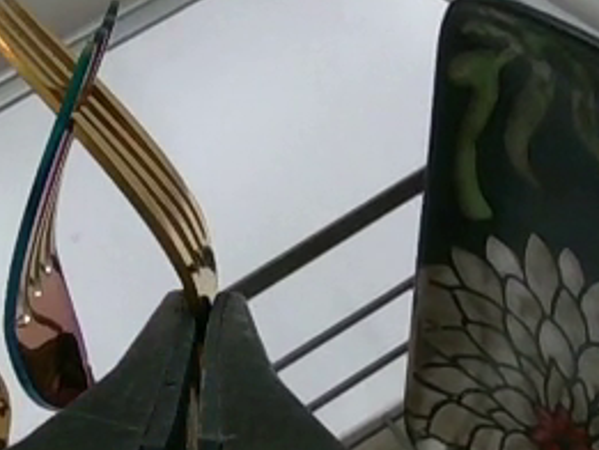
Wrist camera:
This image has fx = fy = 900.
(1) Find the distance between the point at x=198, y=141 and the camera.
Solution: 22.1 inches
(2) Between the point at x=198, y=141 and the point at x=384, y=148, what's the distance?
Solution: 4.7 inches
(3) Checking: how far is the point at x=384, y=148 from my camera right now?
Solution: 20.5 inches
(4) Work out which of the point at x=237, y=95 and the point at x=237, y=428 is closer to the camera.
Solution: the point at x=237, y=428
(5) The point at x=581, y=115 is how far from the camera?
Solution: 8.2 inches
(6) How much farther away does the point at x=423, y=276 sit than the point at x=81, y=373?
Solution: 5.4 inches
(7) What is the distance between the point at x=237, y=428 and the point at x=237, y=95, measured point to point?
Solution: 19.9 inches
